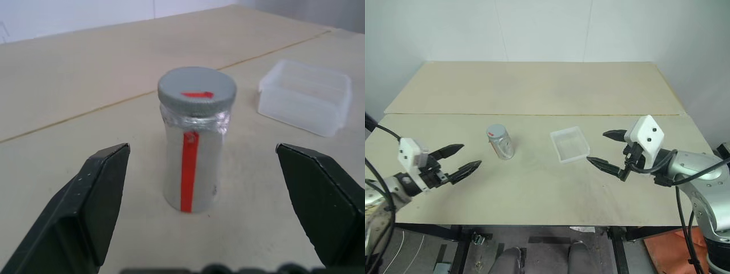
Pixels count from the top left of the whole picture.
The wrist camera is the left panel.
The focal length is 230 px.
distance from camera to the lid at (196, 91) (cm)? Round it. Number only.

13

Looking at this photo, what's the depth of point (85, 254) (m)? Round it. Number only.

0.06

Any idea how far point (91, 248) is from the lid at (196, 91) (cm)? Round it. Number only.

10

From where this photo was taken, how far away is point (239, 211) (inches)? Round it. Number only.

7

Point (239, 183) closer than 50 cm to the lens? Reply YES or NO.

YES

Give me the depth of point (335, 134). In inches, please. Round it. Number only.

10

